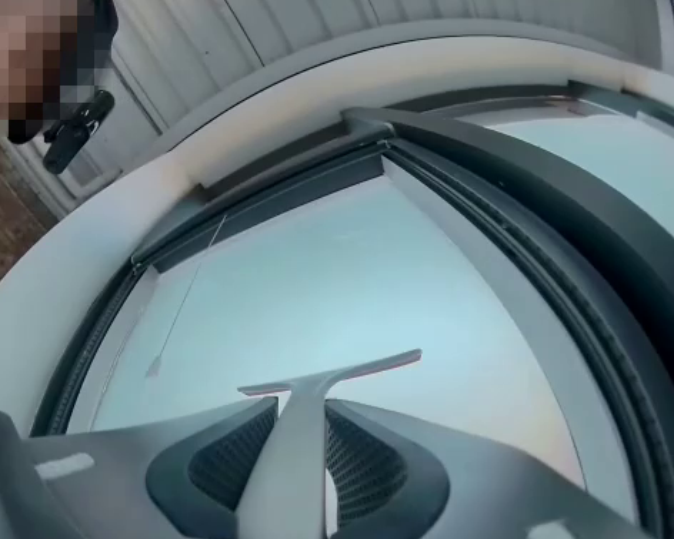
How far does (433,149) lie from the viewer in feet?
1.094

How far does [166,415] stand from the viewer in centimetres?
21.5

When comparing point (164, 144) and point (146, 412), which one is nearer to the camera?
point (146, 412)

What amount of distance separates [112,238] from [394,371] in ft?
2.975

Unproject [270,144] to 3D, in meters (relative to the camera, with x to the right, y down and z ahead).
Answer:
(-0.344, -0.694, 1.085)

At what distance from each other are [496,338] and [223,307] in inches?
16.00

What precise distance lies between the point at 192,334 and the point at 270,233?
29.7 centimetres

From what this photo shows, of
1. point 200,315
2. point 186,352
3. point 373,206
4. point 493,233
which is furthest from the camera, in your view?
point 373,206

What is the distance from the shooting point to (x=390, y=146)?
0.437 metres

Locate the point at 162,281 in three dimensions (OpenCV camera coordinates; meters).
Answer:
(-0.566, 0.026, 0.570)

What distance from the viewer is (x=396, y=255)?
31.8 centimetres

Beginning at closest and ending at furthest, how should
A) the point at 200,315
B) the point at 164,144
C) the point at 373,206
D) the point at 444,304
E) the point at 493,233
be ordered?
the point at 493,233
the point at 444,304
the point at 200,315
the point at 373,206
the point at 164,144

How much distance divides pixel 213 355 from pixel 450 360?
31.6cm

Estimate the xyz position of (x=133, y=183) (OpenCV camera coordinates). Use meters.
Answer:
(-0.828, -0.396, 0.655)

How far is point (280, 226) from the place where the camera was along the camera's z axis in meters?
0.526

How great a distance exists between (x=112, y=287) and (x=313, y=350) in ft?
2.188

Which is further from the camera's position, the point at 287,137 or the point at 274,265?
the point at 287,137

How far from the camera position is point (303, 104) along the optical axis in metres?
0.995

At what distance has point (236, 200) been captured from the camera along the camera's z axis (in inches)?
19.30

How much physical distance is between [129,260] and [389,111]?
93.4cm

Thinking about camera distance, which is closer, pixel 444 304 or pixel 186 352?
pixel 444 304

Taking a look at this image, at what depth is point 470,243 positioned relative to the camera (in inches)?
9.85

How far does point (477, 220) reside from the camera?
0.230 metres
